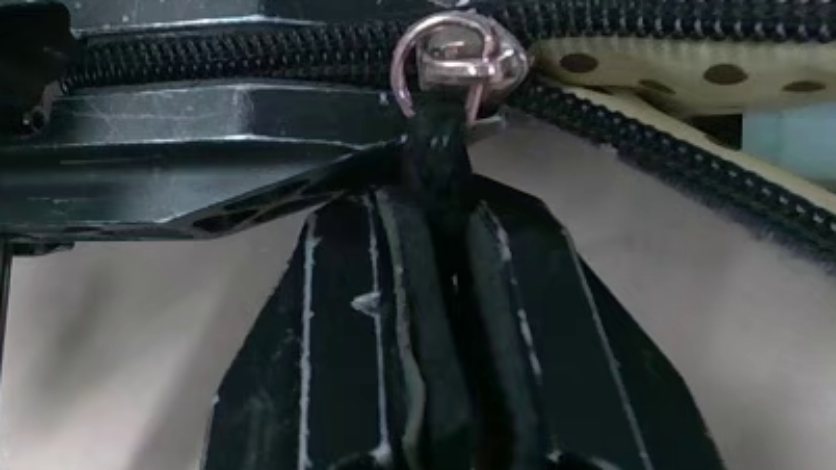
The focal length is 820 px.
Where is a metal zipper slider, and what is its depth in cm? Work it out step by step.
Location: (471, 50)
Opposite edges: (391, 60), (527, 74)
Apparent size = √((527 - 391)² + (74 - 60)²) = 137 px
True size ≈ 1.4 cm
Distance from the camera = focal length · true size / apparent size = 820 · 1.4 / 137 = 8.4 cm
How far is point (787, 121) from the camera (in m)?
0.090
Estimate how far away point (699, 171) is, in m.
0.090
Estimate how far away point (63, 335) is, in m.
0.169
